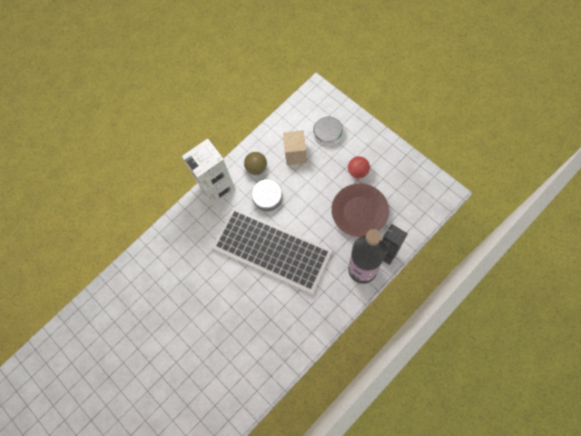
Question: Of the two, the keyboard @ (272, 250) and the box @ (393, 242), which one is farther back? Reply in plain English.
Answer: The keyboard, I'd say.

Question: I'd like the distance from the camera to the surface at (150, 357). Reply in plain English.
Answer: Around 131 cm.

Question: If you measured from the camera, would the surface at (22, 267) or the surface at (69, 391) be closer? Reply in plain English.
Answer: That would be the surface at (69, 391).

